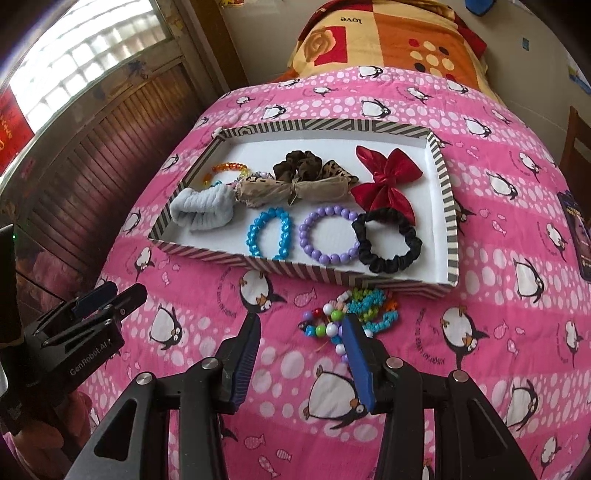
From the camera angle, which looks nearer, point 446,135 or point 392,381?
point 392,381

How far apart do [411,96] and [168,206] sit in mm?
452

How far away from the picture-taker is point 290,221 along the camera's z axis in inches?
9.26

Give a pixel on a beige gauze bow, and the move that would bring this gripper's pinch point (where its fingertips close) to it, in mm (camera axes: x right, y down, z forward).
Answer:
[292, 190], offset (-7, -112, 103)

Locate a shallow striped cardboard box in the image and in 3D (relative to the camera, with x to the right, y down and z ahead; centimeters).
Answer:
[451, 222], at (13.7, -3.5, 16.6)

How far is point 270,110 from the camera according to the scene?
1.255 ft

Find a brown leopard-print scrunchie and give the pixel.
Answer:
[299,164]

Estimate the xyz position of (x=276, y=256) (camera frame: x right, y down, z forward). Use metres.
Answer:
(-0.020, -0.005, 0.218)

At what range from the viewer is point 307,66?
42.7cm

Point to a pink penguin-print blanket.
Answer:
(499, 369)

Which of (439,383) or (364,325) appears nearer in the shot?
(439,383)

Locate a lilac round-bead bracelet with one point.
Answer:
(329,236)

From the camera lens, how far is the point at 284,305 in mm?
202

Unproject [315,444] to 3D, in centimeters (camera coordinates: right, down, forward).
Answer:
(1.4, 14.5, 13.8)

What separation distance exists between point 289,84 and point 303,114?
16.0cm

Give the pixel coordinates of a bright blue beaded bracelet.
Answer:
(269, 236)

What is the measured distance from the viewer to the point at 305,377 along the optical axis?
0.168 m

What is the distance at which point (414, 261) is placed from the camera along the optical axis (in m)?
0.191

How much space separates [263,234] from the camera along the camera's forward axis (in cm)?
24.1

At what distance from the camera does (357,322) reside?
0.365ft

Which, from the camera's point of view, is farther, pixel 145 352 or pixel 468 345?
pixel 145 352

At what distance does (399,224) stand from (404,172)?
0.076m

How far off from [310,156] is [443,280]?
0.210m
